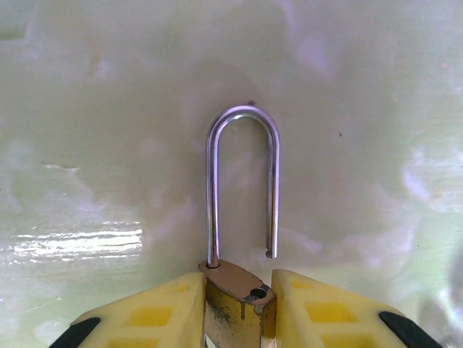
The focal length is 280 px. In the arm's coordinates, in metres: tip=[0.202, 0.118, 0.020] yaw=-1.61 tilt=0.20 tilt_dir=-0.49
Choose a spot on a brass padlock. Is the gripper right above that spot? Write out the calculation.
Brass padlock: pixel (240, 317)
Going straight down, the gripper lands at: (238, 285)
Error right in the picture ≈ -0.001 m
Error up in the picture ≈ -0.004 m
Picture right, in the arm's axes = (cos(yaw), sin(yaw)) = (cos(-1.61), sin(-1.61)) = (-0.039, -0.999)
Picture up, in the arm's axes = (-sin(yaw), cos(yaw)) = (0.999, -0.039)
Move = error right × picture right + error up × picture up = -0.001 × (-0.039, -0.999) + (-0.004) × (0.999, -0.039) = (-0.004, 0.001) m
Target = tip + move = (0.202, 0.118) + (-0.004, 0.001) = (0.198, 0.119) m
Length of the move = √((-0.004)² + 0.001²) = 0.004 m
Lined up (within 0.02 m)? 0.004 < 0.02, so yes
